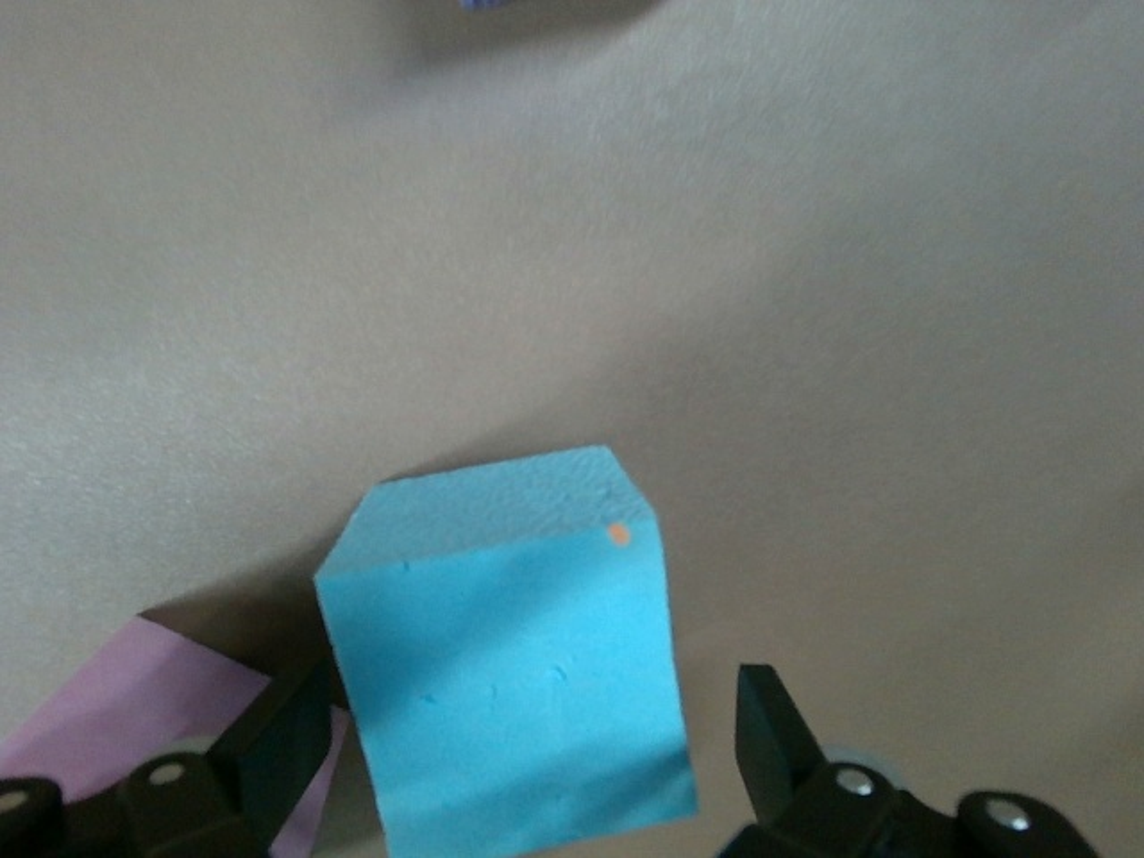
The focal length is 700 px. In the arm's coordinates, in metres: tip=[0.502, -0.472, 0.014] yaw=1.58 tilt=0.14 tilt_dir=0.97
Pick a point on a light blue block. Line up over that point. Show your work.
Light blue block: at (494, 594)
Spot straight below the gripper: (533, 698)
Error right in the image ≈ -0.008 m
Error up in the image ≈ 0.042 m
Image right, in the arm's axes = (cos(yaw), sin(yaw)) = (cos(1.58), sin(1.58)) = (-0.009, 1.000)
Image up, in the arm's axes = (-sin(yaw), cos(yaw)) = (-1.000, -0.009)
Move = error right × image right + error up × image up = -0.008 × (-0.009, 1.000) + 0.042 × (-1.000, -0.009) = (-0.042, -0.008) m
Goal = tip + move = (0.502, -0.472) + (-0.042, -0.008) = (0.460, -0.480) m
Distance to move = √((-0.042)² + (-0.008)²) = 0.043 m
Lined up before the move (within 0.02 m)? 0.043 ≥ 0.02, so no
